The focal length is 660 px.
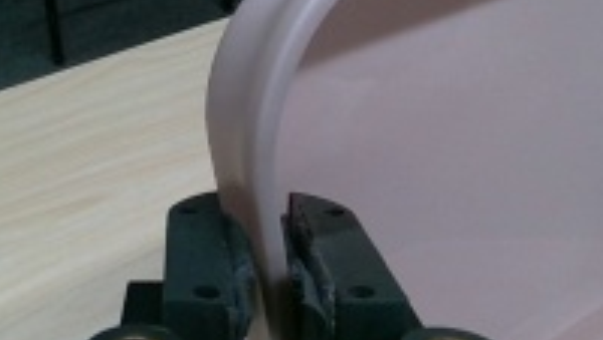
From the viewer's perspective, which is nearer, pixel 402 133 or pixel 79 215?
pixel 402 133

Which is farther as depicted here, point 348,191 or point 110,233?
point 110,233

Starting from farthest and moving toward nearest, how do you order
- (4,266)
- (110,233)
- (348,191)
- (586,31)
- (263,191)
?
1. (110,233)
2. (4,266)
3. (586,31)
4. (348,191)
5. (263,191)

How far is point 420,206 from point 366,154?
3.0 cm

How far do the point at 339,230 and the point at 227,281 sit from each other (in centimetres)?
2.2

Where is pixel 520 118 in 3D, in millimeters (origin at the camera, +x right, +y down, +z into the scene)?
(56, -13, 183)

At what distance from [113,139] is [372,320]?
1.166ft

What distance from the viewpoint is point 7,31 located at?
140.5 cm

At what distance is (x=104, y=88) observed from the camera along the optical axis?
0.437 meters

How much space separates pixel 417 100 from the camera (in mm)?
154

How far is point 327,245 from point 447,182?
8.7 centimetres

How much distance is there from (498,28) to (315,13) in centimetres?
8.6

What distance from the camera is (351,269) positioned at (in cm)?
8.7

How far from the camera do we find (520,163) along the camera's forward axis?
0.188m

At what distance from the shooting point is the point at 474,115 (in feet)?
0.566

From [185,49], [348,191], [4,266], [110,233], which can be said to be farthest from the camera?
[185,49]

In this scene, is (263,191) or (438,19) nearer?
(263,191)

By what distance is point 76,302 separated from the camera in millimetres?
328

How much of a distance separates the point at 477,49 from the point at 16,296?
266 millimetres

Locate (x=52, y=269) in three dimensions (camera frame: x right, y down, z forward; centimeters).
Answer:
(-13.5, 5.4, 33.9)

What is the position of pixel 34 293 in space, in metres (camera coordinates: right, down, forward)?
(-0.141, 0.065, 0.327)

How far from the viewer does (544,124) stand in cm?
18.9

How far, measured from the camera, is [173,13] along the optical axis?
1535mm
